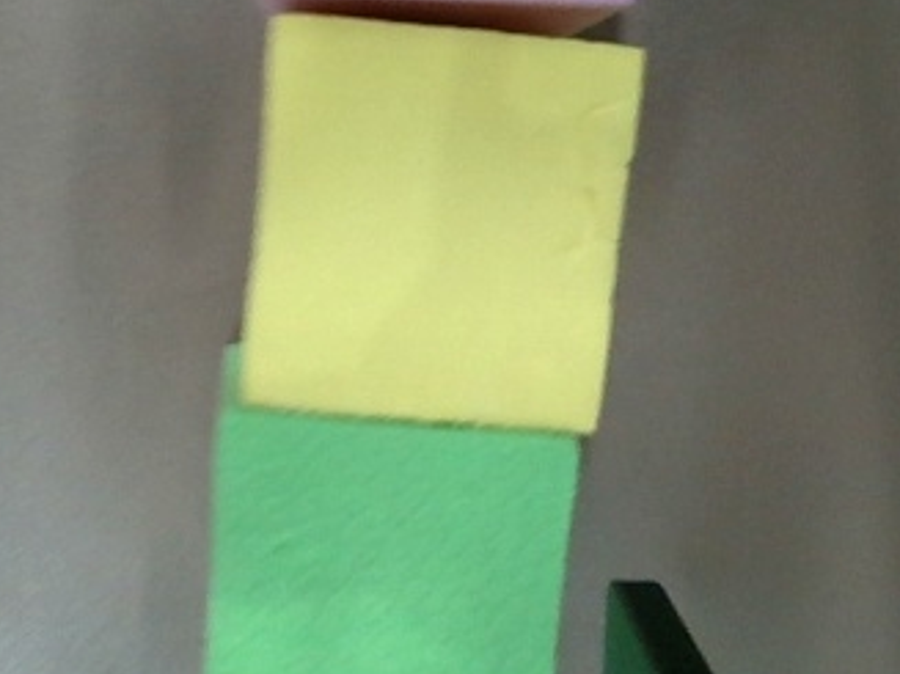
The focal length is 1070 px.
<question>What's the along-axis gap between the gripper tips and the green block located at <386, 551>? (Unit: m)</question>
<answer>0.011 meters.</answer>
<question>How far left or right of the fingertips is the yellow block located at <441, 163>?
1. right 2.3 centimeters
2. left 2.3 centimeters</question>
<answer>1</answer>
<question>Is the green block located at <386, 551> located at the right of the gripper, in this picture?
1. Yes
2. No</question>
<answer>1</answer>
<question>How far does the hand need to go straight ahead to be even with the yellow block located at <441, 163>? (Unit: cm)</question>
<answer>1.1 centimeters.</answer>
